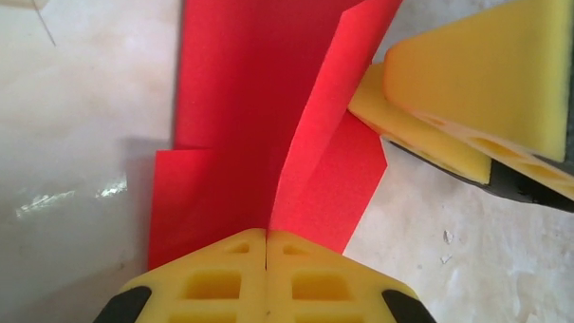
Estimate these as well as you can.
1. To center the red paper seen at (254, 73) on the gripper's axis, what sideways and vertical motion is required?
left by 0.4cm, up by 3.3cm
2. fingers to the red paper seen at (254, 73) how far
5.0cm
